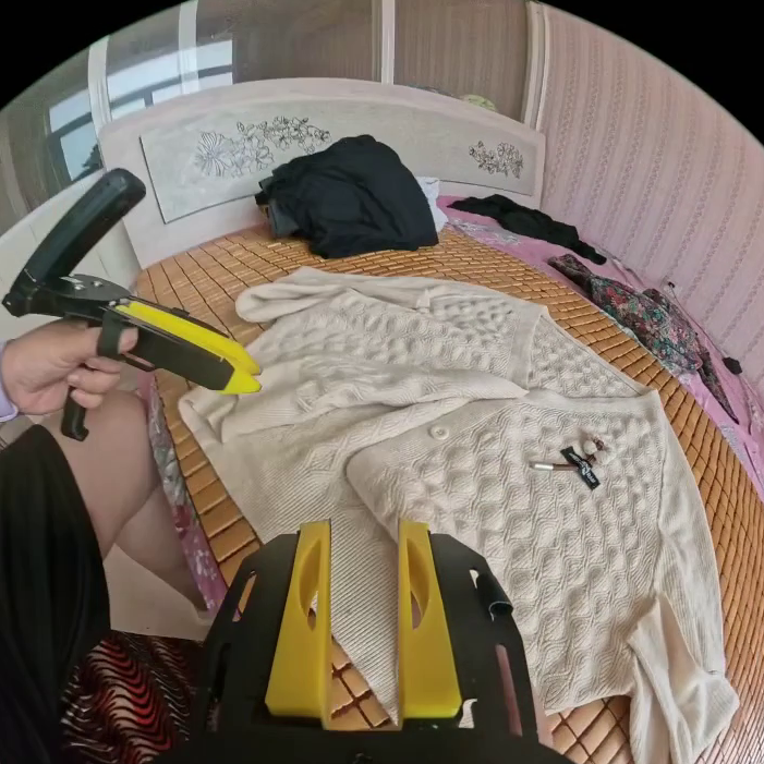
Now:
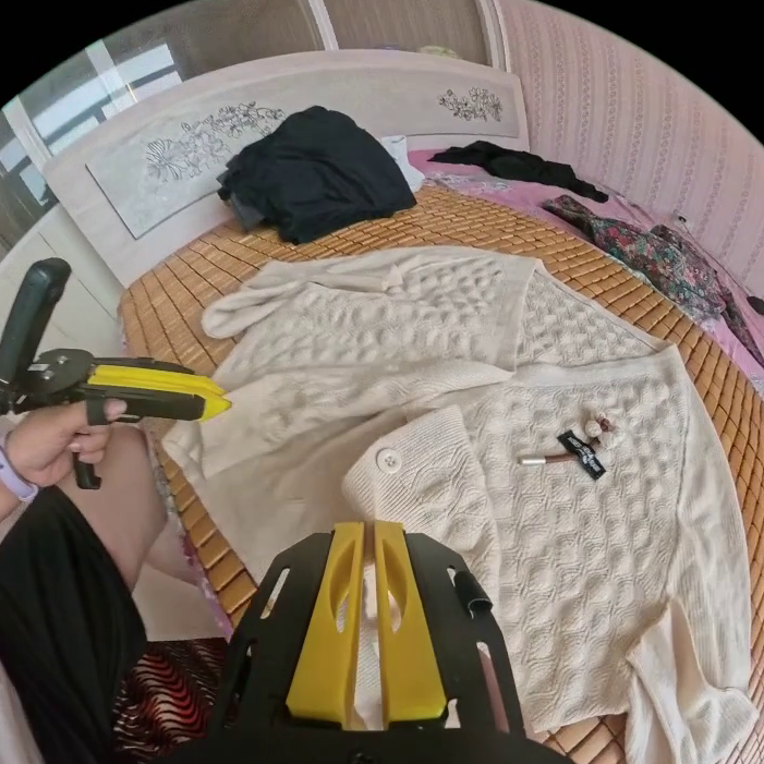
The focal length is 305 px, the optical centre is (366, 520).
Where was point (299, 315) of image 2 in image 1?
[335, 314]
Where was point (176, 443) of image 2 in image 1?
[192, 406]
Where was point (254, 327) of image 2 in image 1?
[287, 317]
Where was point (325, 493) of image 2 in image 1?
[352, 469]
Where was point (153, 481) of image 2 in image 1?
[148, 450]
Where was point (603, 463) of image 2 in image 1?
[597, 477]
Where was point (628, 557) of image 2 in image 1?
[621, 555]
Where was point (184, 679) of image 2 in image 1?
[143, 674]
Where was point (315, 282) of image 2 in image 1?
[353, 289]
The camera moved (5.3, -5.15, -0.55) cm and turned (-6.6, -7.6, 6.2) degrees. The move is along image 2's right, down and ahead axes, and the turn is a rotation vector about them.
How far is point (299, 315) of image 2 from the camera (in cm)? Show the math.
In image 1: (335, 314)
Lens distortion: too large to triangulate
Depth ≈ 31.7 cm
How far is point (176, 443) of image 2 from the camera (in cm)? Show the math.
In image 1: (192, 406)
Lens distortion: too large to triangulate
Depth ≈ 31.2 cm
